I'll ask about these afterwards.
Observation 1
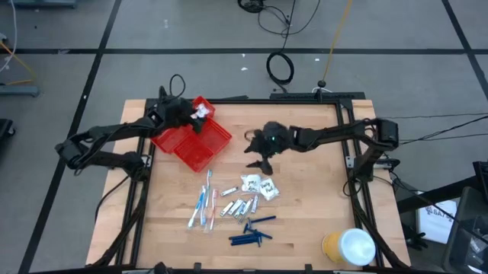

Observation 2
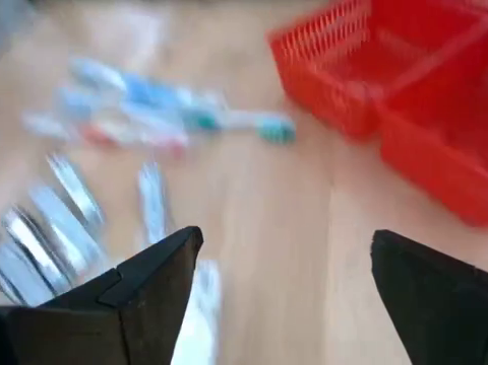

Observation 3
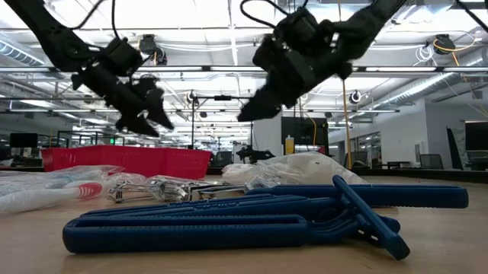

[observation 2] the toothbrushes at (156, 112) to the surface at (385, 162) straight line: 20 cm
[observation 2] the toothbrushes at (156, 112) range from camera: 30 cm
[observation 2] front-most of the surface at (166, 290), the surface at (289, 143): the surface at (166, 290)
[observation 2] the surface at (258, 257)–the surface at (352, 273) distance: 6 cm
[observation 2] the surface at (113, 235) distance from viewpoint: 24 cm
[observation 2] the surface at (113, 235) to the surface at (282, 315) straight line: 13 cm
